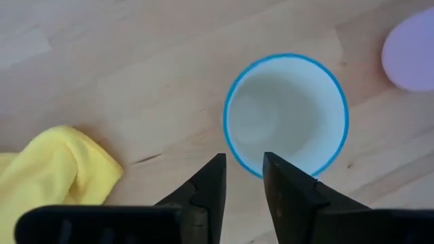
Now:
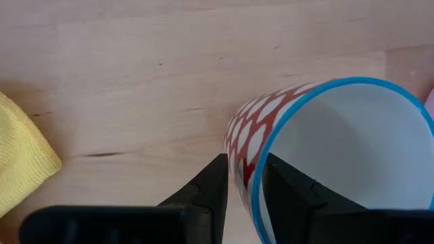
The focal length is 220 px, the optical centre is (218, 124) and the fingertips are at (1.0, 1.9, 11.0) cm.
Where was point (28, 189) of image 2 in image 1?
[107, 191]
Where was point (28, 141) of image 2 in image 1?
[100, 158]
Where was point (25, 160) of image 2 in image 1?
[101, 172]
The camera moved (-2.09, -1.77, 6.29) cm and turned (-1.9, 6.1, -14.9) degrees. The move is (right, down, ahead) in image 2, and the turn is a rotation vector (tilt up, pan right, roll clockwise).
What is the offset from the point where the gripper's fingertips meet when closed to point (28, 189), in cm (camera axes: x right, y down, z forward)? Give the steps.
In image 1: (107, 191)
Lens distortion: small
Corrected for the turn = (107, 191) rotated by (1.9, -6.1, 14.9) degrees = (63, 152)
Shift in y = 152 - 189 = -37 px
Pixels from centre = 152 - 124 = 28 px
Depth = (focal length · move down - pixels from centre · move ahead) / shift = (220 · (-1.77) - 28 · 6.29) / (-37) = (-389.4 - 176.12) / (-37) = -565.52 / (-37) = 15.3 cm
Right of the camera ≈ -13.4 cm
Down from the camera ≈ 4.6 cm
From the fingertips = (right, down, depth) - fingertips = (-13.4, 4.6, 15.3) - (1.0, 1.9, 11.0) = (-14.4, 2.7, 4.3) cm
If I closed now, would that point be between the fingertips? no
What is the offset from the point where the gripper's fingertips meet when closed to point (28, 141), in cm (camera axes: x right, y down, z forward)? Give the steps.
In image 1: (100, 158)
Lens distortion: small
Corrected for the turn = (100, 158) rotated by (1.9, -6.1, 14.9) degrees = (64, 116)
Shift in x = 64 - 28 = 36 px
Pixels from centre = 64 - 218 = -154 px
Depth = (focal length · move right - pixels from centre · move ahead) / shift = (220 · (-2.09) - (-154) · 6.29) / 36 = (-459.8 - (-968.66)) / 36 = 508.86 / 36 = 14.1 cm
Right of the camera ≈ -12.4 cm
Down from the camera ≈ 1.1 cm
From the fingertips = (right, down, depth) - fingertips = (-12.4, 1.1, 14.1) - (1.0, 1.9, 11.0) = (-13.4, -0.8, 3.1) cm
If I closed now, would that point be between the fingertips? no
